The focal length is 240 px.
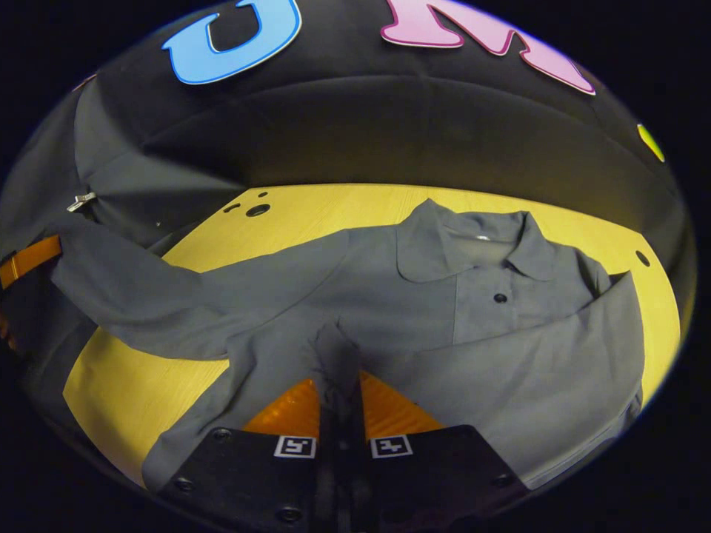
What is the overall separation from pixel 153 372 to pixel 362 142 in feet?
1.707

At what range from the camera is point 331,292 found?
10.03 inches

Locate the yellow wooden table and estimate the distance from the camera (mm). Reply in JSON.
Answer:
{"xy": [156, 385], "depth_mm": 169}

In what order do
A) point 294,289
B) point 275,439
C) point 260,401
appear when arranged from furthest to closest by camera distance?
point 294,289
point 260,401
point 275,439

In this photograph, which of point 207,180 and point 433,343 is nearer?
point 433,343

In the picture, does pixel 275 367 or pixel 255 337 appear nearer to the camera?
pixel 275 367

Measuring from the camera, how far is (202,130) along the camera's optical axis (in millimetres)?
362

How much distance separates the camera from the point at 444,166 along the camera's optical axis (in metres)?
0.388

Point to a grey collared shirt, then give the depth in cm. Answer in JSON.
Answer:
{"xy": [452, 311], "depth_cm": 21.7}

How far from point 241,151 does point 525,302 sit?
23.13 inches

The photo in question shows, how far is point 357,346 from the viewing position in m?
0.197

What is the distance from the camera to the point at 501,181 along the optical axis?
1.216 feet

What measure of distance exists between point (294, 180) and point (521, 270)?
49.2 cm

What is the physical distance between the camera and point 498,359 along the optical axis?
16.0cm

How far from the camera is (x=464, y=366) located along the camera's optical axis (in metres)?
0.162

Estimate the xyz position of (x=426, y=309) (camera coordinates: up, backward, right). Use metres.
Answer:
(-0.047, -0.223, 0.071)

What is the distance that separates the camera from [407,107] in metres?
0.294

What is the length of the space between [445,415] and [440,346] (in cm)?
7.1

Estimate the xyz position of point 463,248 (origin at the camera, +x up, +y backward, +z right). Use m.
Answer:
(0.026, -0.278, 0.136)
